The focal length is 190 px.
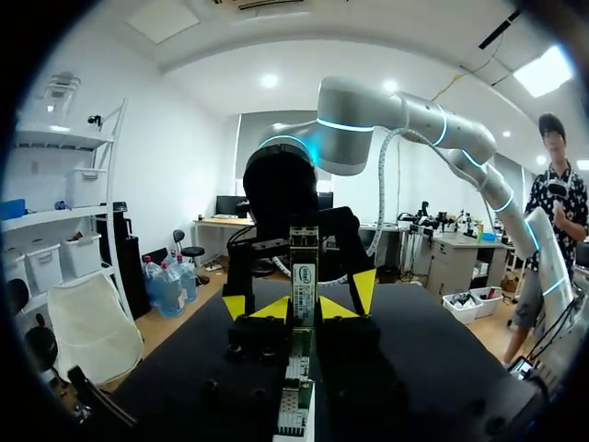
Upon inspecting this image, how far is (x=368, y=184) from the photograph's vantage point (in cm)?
281.6

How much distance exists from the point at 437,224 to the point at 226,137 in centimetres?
350.9

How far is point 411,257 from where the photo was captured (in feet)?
7.493

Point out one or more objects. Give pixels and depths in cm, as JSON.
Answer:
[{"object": "optical module", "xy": [304, 271], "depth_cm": 10.0}]

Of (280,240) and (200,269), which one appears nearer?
(280,240)

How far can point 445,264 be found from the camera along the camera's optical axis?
151.6 centimetres

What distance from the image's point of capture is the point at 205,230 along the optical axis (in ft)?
9.304

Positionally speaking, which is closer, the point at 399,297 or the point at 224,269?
the point at 399,297

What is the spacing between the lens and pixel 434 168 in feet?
8.442

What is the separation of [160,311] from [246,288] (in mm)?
1873

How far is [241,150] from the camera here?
3.062 meters

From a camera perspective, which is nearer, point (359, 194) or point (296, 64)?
point (296, 64)

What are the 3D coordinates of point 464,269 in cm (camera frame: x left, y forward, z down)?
(-163.3, 142.4, 44.8)

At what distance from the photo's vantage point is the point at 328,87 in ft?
0.751

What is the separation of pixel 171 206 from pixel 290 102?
2282 millimetres

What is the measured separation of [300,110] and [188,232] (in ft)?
8.521

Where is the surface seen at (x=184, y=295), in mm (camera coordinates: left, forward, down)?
(1139, 1517, 669)

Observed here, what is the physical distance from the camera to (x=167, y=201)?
1.979 metres
